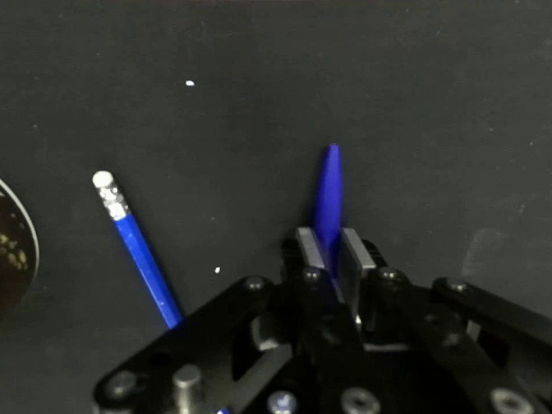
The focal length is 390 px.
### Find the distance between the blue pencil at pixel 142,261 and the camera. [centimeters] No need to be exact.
15 centimeters

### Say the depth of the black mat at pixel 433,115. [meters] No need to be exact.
0.15 meters

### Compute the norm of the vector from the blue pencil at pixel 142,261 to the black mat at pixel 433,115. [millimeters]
126 millimeters

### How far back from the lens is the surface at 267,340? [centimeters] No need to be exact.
12 centimeters

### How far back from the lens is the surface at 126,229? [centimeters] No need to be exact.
15 centimeters

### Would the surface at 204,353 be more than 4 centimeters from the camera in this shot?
Yes

